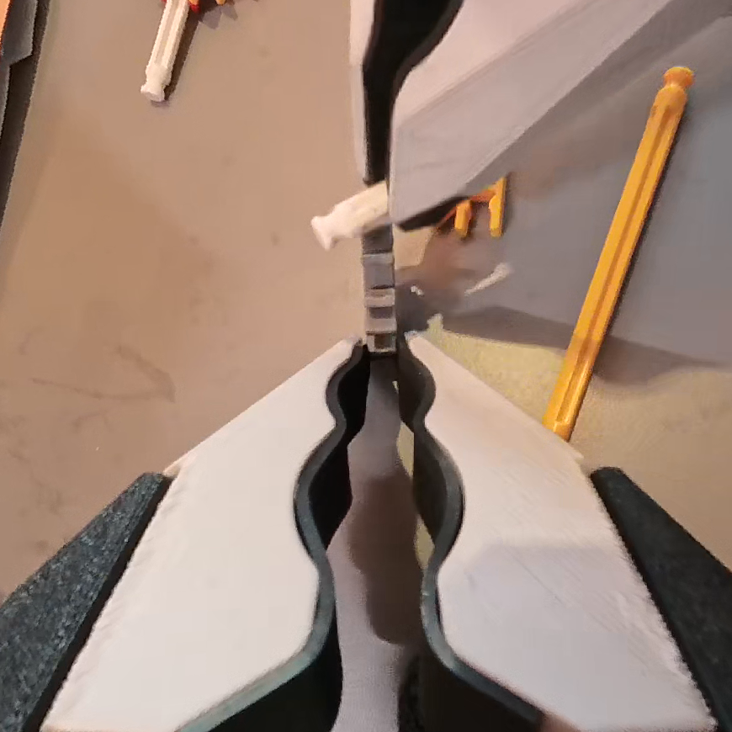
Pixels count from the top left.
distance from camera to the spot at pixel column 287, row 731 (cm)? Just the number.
6.8
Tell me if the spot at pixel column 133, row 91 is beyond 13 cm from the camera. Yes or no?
Yes.
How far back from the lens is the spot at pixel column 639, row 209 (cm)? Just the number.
14.1
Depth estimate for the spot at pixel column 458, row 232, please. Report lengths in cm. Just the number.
15.6
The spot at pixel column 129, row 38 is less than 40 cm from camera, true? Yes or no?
Yes.
